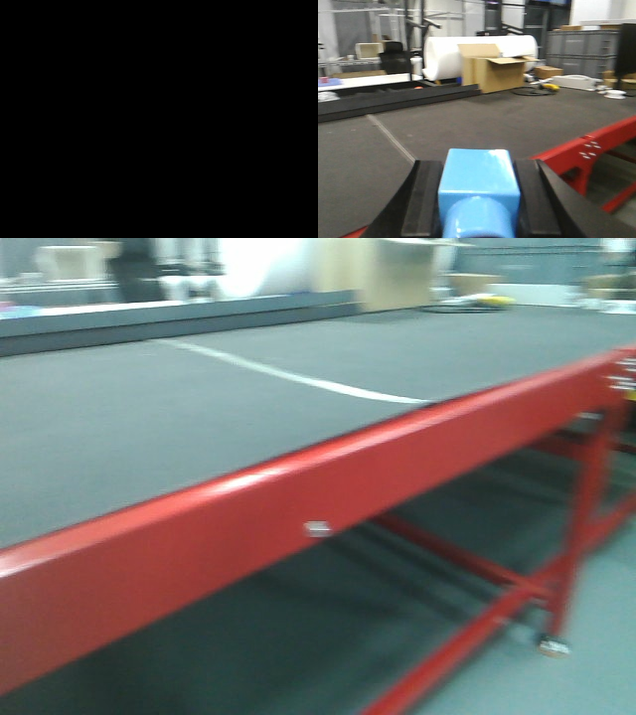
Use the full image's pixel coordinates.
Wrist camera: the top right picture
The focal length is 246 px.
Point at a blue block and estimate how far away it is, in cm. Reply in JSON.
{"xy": [479, 188], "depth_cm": 9.0}
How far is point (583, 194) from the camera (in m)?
1.164
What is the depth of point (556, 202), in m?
0.083
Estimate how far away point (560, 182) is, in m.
0.093
